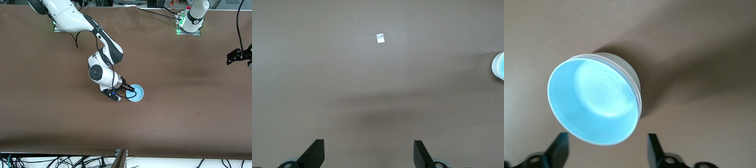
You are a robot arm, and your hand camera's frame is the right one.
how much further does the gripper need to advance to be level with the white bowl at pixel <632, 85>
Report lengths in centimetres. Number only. 4.3
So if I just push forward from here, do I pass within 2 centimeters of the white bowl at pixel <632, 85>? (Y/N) N
